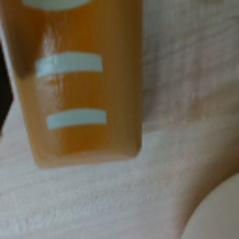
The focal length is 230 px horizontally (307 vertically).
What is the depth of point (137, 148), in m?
0.091
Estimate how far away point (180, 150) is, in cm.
11.9
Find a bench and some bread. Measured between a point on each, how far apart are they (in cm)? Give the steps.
Bench: pixel (178, 103), depth ≈ 10.8 cm
Bread: pixel (79, 79), depth ≈ 7.5 cm
Gap across the image ≈ 4.1 cm
Depth gap = 10.8 - 7.5 = 3.3 cm
Straight-line distance = sqrt(gap across the image^2 + depth gap^2) = sqrt(4.1^2 + 3.3^2) = 5.3 cm
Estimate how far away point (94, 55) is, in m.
0.074
